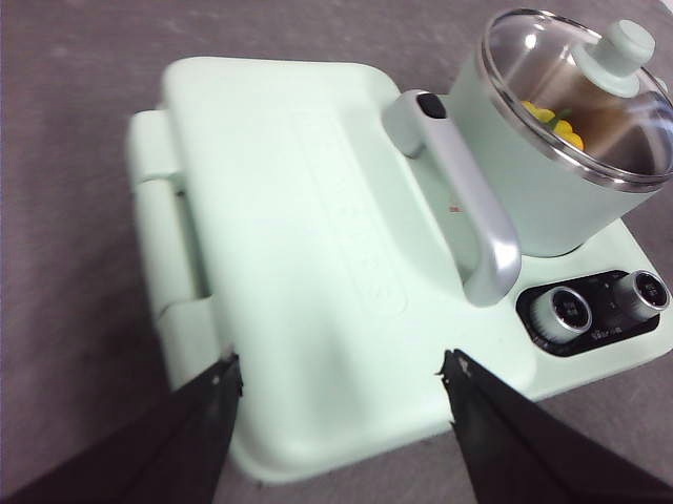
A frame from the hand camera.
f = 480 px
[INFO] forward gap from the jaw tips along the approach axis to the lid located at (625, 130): 10.7 inches
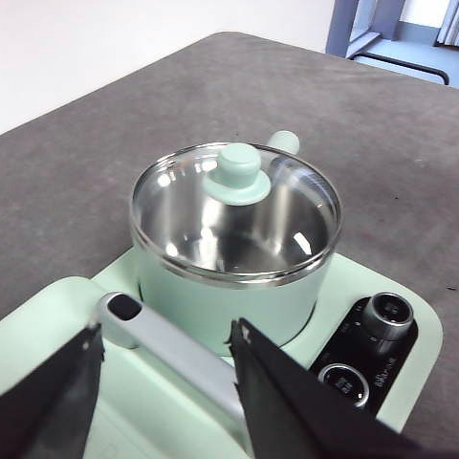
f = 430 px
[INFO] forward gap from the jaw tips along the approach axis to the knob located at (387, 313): 7.4 inches
